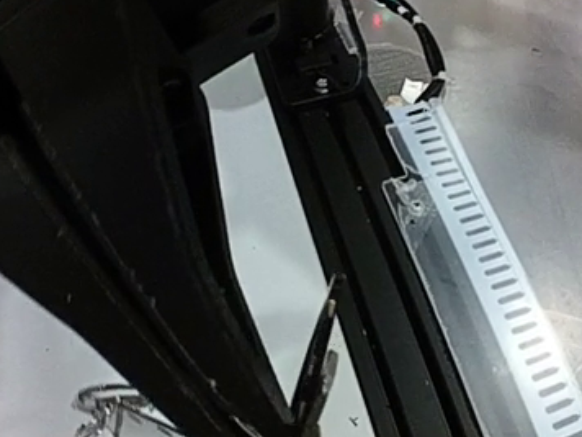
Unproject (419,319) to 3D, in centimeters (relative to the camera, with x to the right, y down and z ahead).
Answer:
(8.0, 6.3, 34.2)

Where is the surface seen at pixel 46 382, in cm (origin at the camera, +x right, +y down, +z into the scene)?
(-16.4, 11.0, 34.2)

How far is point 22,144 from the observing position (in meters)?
0.071

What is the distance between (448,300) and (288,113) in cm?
20.4

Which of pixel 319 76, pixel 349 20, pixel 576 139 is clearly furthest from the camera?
pixel 349 20

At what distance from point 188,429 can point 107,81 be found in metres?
0.051

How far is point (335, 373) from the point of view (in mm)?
324

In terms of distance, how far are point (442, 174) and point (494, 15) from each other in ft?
0.722

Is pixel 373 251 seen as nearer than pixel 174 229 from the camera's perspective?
No

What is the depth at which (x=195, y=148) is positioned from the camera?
11.4 cm

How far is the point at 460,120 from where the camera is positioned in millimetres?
433

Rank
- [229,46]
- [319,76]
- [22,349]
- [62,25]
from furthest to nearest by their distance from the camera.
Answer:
[319,76] → [22,349] → [229,46] → [62,25]

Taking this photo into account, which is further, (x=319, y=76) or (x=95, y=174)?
(x=319, y=76)

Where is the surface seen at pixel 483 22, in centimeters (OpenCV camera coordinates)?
(18.7, -19.1, 50.4)

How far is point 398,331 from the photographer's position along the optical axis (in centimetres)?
33.9

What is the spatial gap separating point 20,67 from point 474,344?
1.033 ft

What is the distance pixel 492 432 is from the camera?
294mm

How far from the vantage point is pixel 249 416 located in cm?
8.1

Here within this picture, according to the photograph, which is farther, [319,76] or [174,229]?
[319,76]

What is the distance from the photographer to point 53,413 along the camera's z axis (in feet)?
1.077

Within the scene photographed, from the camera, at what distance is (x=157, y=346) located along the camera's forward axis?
7.7cm

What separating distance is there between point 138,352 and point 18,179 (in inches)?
1.14

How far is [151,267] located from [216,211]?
3.6 cm
